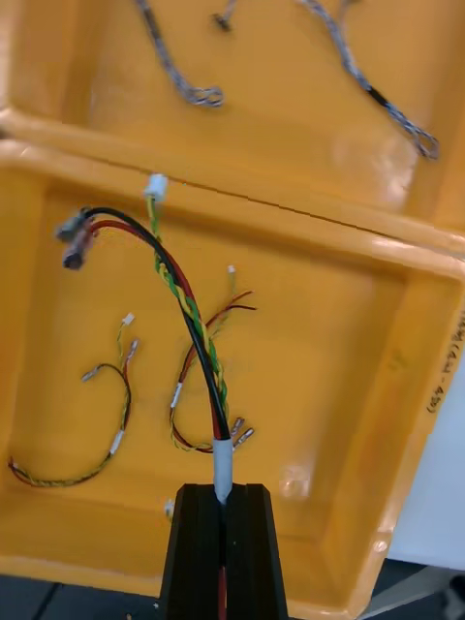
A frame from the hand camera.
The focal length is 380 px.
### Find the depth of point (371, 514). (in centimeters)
30.6

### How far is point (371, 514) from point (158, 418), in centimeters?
19.2

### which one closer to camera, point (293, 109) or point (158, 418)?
point (293, 109)

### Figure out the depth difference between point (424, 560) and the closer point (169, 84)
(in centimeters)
10.8

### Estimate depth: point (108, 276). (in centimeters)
30.8

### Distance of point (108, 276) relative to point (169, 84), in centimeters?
15.2

